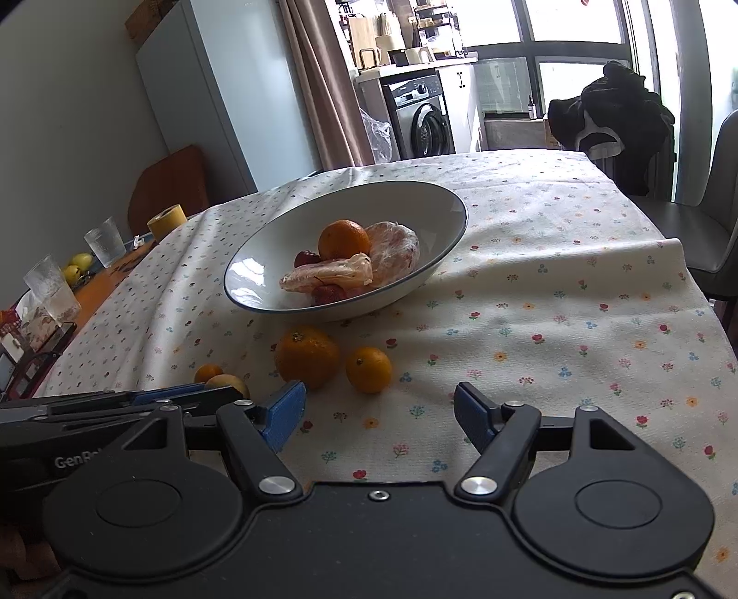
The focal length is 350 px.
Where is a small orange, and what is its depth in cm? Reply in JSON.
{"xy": [308, 356], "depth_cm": 18.7}
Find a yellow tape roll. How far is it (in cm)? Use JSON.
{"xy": [173, 217], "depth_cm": 57.2}
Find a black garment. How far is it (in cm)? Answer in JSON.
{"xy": [618, 102], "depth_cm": 73.7}
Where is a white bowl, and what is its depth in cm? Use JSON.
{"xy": [431, 211], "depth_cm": 29.5}
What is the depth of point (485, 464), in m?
0.064
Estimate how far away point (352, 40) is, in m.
1.327
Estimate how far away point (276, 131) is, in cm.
107.3
